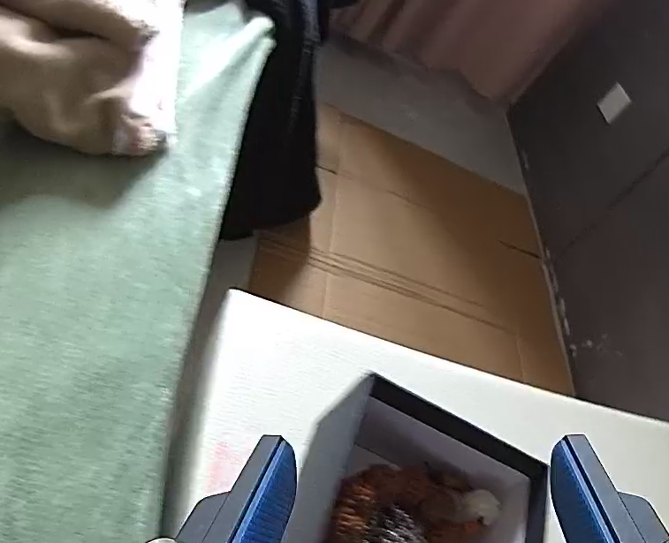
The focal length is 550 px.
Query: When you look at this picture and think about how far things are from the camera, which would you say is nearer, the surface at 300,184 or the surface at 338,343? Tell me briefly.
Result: The surface at 338,343 sits closer.
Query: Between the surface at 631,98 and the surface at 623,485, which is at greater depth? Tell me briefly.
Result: The surface at 631,98.
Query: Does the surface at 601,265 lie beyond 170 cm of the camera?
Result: No.
